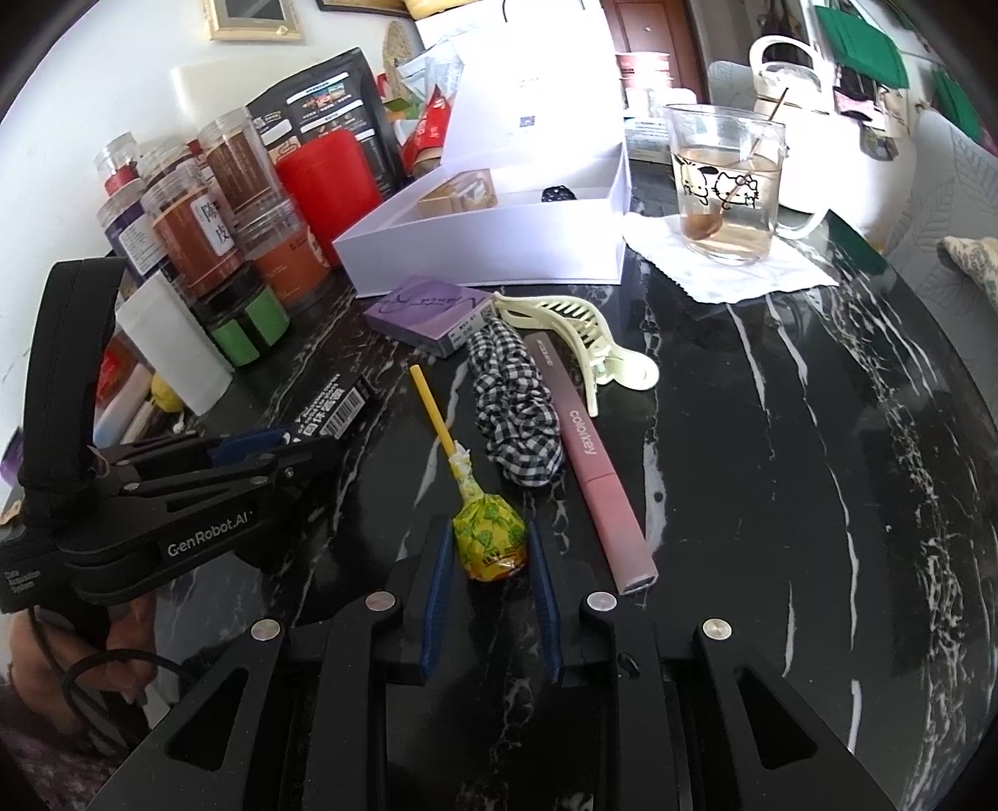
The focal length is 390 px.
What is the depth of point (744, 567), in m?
0.106
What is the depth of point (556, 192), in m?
0.300
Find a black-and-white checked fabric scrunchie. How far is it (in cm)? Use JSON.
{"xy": [518, 420], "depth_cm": 14.4}
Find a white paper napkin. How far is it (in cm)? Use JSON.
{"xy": [712, 282], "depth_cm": 20.3}
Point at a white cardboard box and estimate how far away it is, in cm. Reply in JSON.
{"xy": [538, 105], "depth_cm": 33.9}
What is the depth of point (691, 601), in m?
0.106
